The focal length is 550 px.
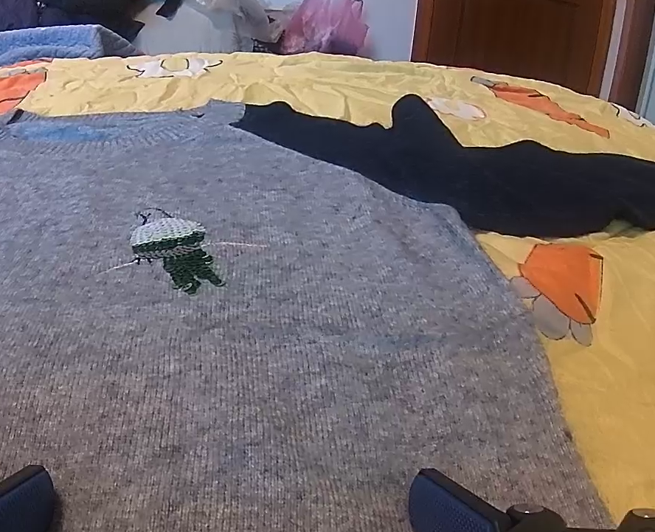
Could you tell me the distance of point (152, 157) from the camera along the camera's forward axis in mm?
330

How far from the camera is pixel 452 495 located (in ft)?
0.352

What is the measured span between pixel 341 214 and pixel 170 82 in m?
0.296

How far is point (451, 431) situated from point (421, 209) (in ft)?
0.485

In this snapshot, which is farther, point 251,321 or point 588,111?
point 588,111

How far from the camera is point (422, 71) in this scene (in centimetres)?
64.4

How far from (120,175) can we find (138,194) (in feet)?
0.097

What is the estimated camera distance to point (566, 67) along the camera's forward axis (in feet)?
7.386

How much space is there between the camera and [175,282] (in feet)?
0.702

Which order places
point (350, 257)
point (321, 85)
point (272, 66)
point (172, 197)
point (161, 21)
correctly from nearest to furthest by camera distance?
1. point (350, 257)
2. point (172, 197)
3. point (321, 85)
4. point (272, 66)
5. point (161, 21)

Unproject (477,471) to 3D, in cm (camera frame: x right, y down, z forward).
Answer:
(4.6, 5.9, 15.1)

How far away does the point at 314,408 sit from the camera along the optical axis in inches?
6.50

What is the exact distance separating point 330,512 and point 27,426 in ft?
0.305

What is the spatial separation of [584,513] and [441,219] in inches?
6.53

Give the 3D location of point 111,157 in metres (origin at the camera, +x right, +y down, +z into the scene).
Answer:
(-0.135, -0.072, 0.328)

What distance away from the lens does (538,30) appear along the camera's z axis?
85.33 inches

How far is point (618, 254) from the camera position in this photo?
28.4 centimetres

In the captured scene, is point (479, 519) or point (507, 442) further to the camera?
point (507, 442)

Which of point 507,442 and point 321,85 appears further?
point 321,85

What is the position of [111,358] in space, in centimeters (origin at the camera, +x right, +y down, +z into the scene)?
(-7.2, 3.0, 17.2)

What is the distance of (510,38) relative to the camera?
7.170 ft

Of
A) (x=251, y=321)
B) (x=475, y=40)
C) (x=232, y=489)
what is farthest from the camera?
(x=475, y=40)

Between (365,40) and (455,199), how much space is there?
84.09 inches
